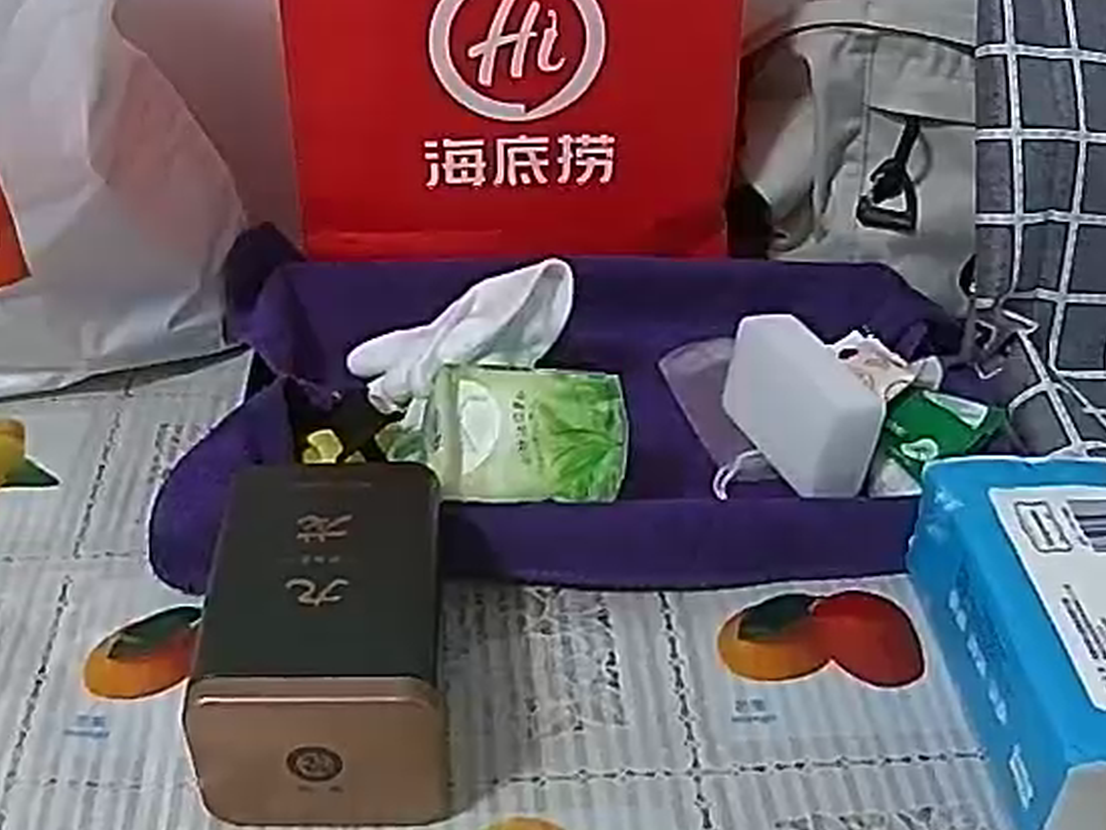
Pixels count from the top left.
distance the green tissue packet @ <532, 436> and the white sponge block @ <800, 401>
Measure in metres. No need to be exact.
roughly 0.12 m
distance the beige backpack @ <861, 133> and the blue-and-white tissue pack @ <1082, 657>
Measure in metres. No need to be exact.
roughly 0.35 m
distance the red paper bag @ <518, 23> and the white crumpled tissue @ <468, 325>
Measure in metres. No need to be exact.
roughly 0.16 m
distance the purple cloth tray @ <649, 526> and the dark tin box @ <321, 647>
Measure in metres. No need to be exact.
roughly 0.15 m
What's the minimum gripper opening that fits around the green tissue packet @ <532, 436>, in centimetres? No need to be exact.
Somewhere near 5 cm.
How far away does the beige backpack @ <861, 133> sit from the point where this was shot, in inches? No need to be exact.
25 in from the camera.
